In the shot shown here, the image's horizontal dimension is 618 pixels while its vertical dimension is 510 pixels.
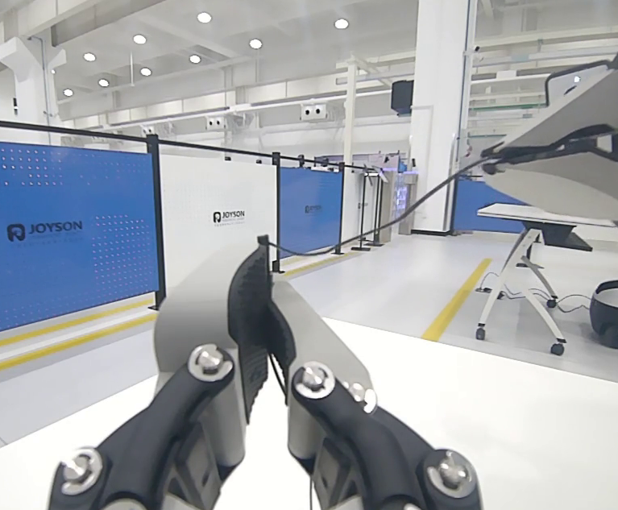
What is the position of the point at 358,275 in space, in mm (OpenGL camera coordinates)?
(448, -195, -3618)

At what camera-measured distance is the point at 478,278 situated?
3.38 meters

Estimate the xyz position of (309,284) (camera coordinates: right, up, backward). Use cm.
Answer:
(0.9, -25.3, -338.0)

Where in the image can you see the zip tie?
(429, 193)

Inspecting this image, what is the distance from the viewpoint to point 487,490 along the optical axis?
13.47 inches

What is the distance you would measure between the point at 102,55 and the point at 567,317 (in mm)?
6897

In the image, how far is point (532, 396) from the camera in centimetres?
50.4

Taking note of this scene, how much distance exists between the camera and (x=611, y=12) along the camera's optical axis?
15.692 feet

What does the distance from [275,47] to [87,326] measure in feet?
17.17

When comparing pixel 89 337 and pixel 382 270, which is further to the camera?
pixel 382 270

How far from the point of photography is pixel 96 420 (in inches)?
15.39

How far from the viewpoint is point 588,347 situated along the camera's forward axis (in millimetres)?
2193

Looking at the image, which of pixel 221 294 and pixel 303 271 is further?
pixel 303 271

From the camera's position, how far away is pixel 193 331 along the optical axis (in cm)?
9.8

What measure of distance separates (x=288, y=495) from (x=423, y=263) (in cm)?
386.2

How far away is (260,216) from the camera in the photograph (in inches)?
132.78

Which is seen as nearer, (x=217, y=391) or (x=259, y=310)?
(x=217, y=391)

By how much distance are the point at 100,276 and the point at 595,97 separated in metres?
2.40
